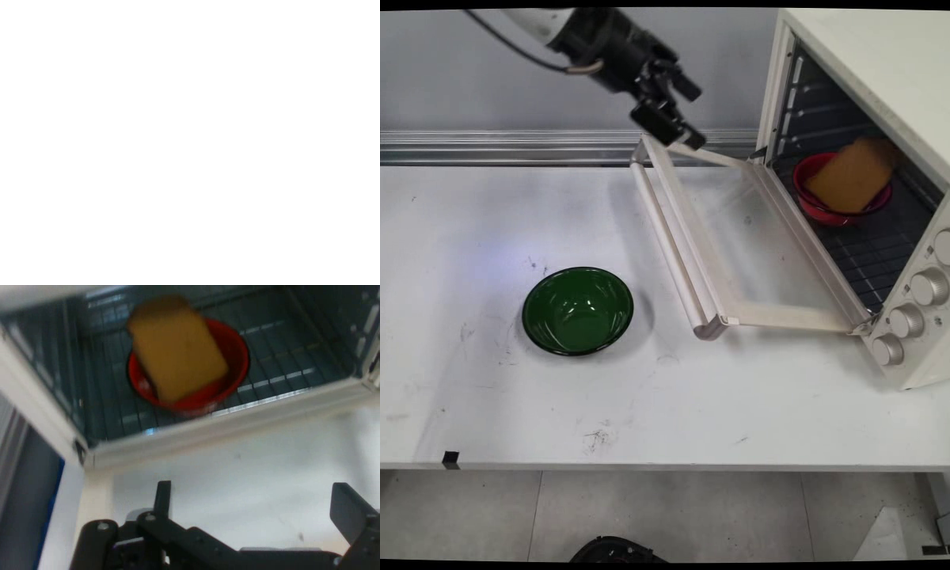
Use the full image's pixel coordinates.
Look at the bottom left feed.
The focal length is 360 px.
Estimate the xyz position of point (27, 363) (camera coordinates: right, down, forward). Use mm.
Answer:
(-157, -61, 351)

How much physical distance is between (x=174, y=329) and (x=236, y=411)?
13.5cm

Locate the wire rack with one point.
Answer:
[285, 356]

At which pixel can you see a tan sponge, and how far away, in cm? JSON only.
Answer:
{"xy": [177, 347], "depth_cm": 47.1}

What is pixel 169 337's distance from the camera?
469 millimetres

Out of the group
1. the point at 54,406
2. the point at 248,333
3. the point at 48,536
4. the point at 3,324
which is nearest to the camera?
the point at 3,324

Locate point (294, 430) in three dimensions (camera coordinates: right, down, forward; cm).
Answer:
(14.7, 0.5, 50.8)

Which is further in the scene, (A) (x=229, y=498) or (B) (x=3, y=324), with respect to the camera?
(A) (x=229, y=498)

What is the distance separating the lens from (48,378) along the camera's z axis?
39.4 centimetres

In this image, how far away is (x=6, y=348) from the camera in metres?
0.316

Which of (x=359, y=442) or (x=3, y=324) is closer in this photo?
(x=3, y=324)

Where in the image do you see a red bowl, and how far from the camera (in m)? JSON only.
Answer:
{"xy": [233, 351], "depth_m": 0.479}

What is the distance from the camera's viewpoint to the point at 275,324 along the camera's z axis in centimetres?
61.6

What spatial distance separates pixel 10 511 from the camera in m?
0.493

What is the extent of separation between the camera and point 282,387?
53.4 cm

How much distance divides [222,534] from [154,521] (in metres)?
0.335

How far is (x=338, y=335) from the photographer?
0.530 metres

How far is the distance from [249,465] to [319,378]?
173mm

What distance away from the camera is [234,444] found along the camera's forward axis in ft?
1.666

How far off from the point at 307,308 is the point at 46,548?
1.766 feet
